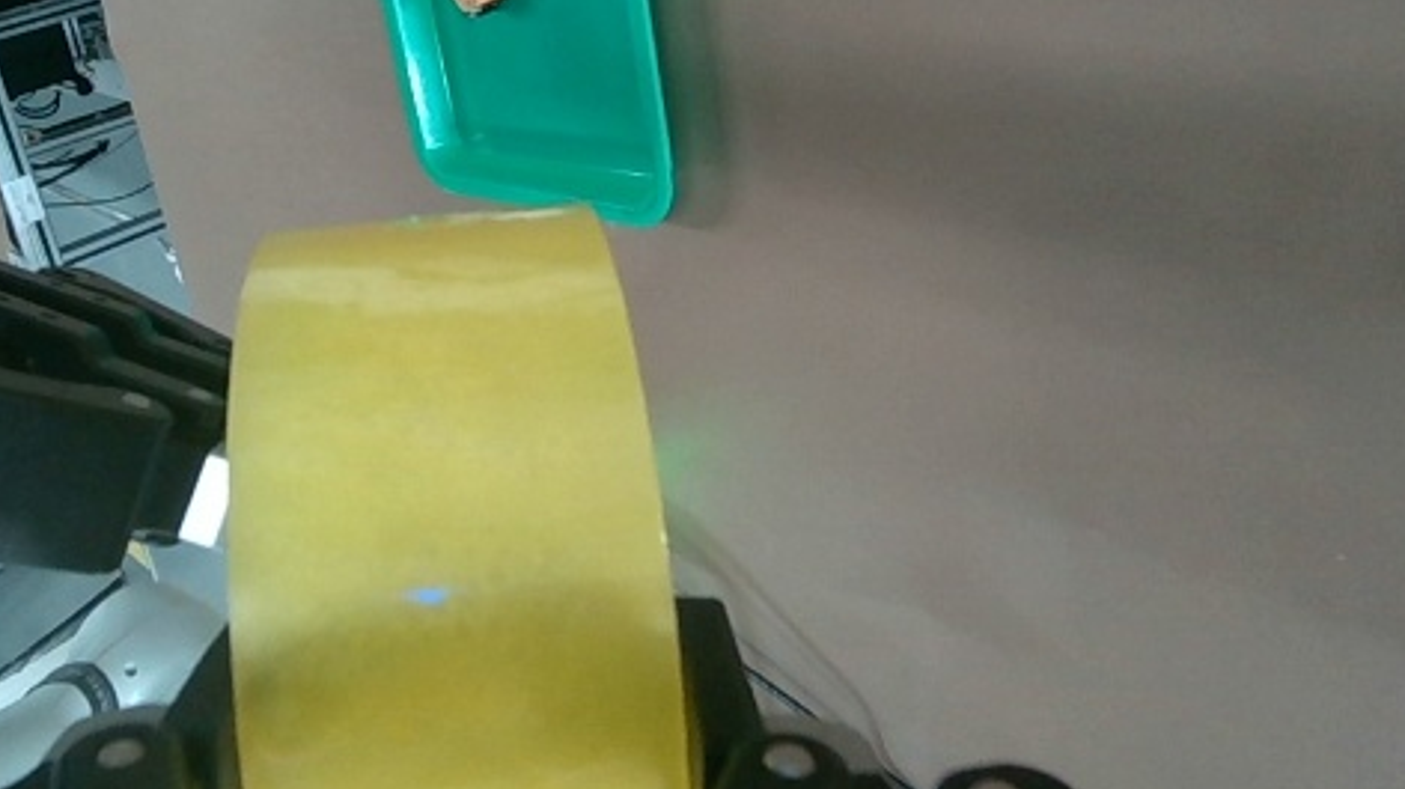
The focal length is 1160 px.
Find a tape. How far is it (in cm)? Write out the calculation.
Position in the image: (447, 534)
Edge pixels: (230, 615), (667, 566)
Apparent span = √((667 − 230)² + (615 − 566)²) = 440 px
Real span ≈ 4.8 cm
Distance from the camera = focal length × real span ÷ apparent span = 1160 × 4.8 ÷ 440 = 12.7 cm
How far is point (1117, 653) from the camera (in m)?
0.652
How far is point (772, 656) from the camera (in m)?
0.881
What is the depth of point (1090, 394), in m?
0.602
